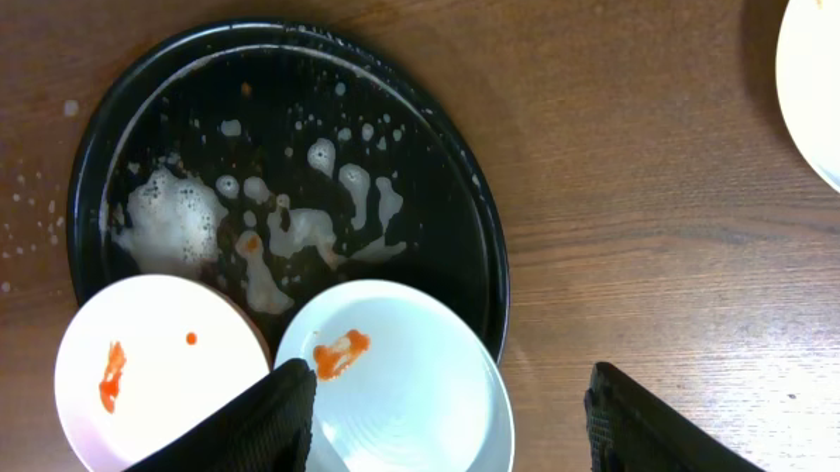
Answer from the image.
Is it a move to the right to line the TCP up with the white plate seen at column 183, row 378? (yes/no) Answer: no
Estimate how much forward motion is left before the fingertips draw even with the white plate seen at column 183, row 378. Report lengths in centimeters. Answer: That'd be 21.8 centimeters.
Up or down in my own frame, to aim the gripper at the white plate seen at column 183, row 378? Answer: The gripper should go down.
